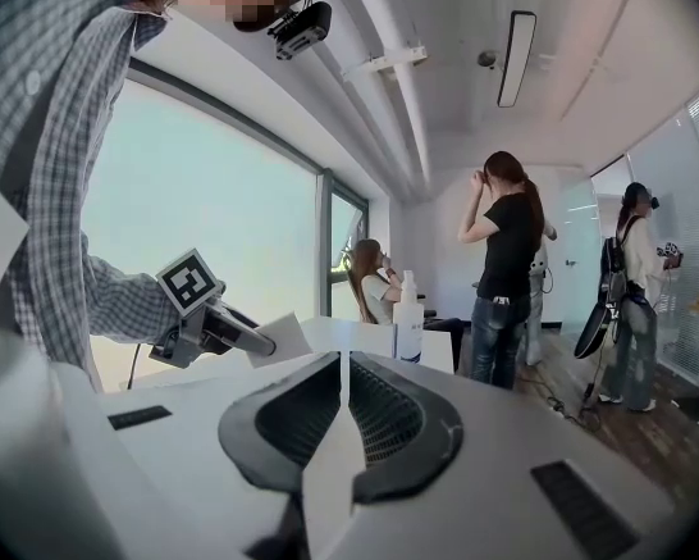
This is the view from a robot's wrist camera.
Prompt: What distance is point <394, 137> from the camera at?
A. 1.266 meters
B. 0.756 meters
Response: A

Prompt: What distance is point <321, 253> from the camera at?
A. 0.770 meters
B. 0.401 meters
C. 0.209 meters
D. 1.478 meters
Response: D

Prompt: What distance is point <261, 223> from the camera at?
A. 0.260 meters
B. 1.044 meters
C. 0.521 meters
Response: B

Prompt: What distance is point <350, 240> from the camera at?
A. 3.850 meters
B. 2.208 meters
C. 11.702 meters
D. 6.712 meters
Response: B

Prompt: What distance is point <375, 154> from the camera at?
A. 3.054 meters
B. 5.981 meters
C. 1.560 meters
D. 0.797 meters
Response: C

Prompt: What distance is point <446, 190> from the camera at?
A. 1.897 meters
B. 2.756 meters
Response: B

